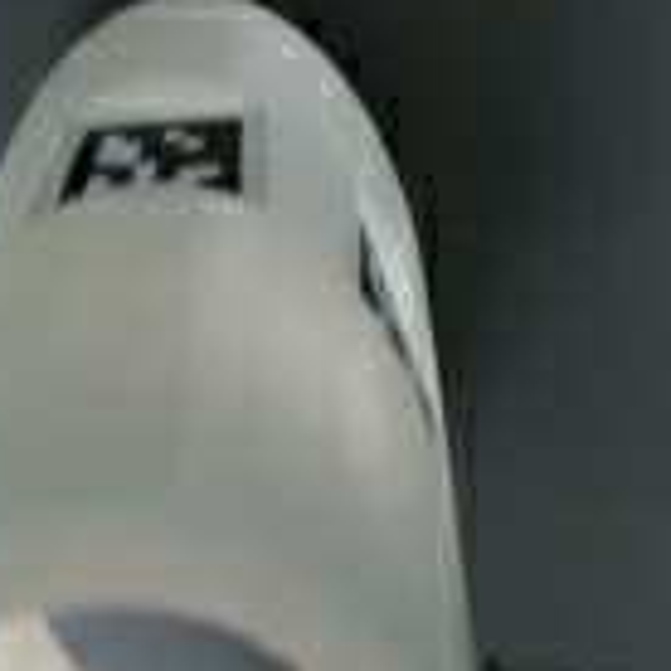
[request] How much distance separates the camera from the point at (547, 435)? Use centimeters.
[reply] Approximately 16.5 centimeters.
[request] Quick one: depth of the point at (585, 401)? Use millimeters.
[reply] Maybe 163 millimeters.
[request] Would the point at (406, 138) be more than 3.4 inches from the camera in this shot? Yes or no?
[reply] Yes
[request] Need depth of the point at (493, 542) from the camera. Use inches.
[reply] It's about 6.7 inches away.
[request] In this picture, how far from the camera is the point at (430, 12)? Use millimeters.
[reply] Roughly 153 millimeters.
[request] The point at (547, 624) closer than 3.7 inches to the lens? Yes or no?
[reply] No
